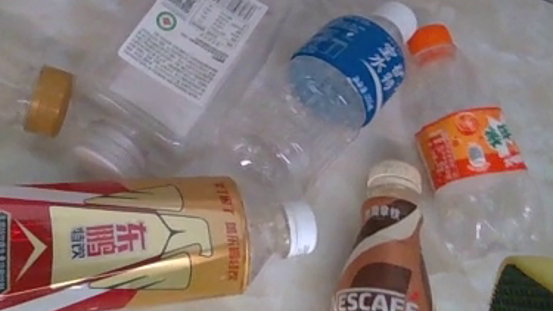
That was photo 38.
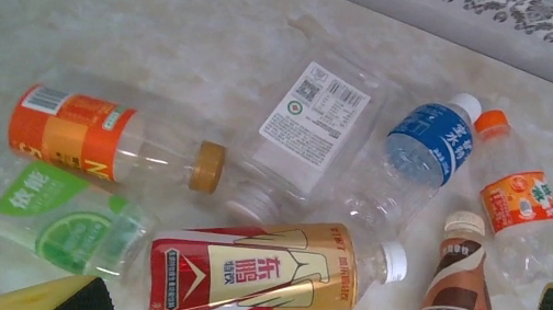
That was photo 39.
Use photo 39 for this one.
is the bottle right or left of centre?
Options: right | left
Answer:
right
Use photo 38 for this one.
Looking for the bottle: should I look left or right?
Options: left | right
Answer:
right
